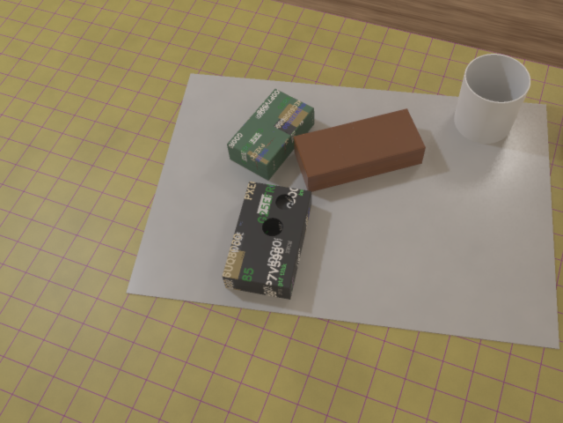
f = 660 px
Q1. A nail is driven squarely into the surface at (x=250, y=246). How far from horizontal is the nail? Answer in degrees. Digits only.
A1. 90

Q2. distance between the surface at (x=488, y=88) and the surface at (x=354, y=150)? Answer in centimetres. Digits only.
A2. 15.2

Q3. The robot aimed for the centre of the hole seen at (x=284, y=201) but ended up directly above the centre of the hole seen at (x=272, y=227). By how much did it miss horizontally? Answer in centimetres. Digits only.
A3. 2.6

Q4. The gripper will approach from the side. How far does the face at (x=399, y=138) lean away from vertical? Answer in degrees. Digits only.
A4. 90

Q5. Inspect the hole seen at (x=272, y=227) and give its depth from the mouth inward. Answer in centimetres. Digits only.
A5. 1.9

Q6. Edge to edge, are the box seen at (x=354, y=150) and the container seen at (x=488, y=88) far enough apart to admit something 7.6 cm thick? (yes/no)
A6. No.

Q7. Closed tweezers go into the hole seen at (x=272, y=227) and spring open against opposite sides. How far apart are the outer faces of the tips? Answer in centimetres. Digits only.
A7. 1.8

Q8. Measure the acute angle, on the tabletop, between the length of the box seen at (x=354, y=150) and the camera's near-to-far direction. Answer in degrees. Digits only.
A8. 79

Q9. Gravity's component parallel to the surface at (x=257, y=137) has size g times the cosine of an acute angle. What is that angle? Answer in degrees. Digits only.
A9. 90

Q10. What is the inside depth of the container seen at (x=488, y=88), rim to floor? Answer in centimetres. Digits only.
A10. 5.7

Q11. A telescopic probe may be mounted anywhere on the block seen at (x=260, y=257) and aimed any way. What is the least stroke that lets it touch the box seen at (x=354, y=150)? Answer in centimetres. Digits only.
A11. 1.1

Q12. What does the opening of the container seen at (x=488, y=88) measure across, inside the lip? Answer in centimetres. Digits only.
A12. 5.4

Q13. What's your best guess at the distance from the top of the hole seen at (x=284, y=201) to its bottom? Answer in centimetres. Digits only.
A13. 0.7

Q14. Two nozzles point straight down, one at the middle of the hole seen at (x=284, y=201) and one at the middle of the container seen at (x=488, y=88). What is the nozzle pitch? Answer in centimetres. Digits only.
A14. 21.3

